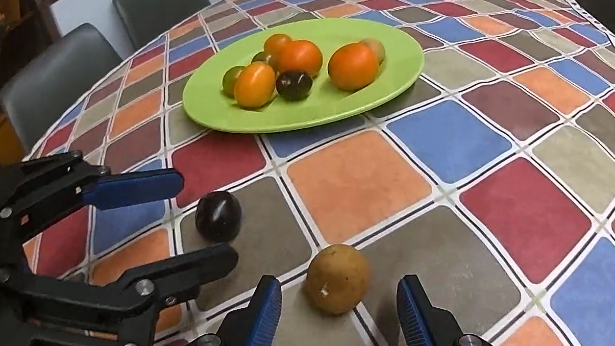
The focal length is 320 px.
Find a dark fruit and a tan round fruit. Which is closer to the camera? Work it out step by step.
Dark fruit: at (219, 208), depth ≈ 15.2 cm
Tan round fruit: at (338, 275), depth ≈ 12.1 cm
Depths: 12.1 < 15.2
Closer to the camera: tan round fruit
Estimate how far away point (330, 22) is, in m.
0.319
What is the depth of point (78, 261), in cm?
16.3
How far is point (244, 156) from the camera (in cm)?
20.7
